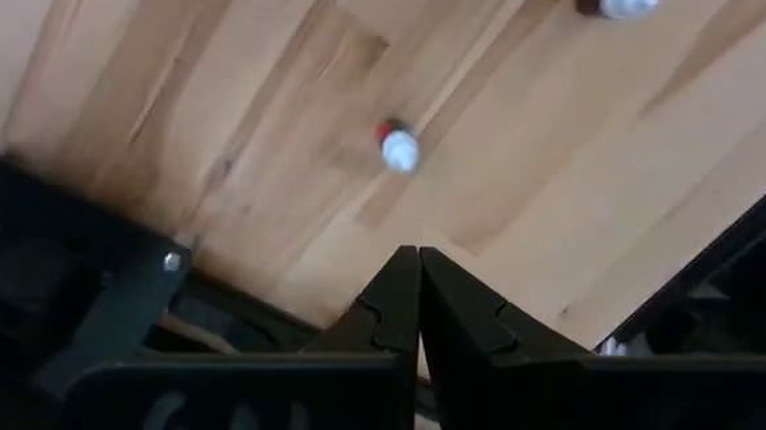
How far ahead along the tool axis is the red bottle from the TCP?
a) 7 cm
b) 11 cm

b

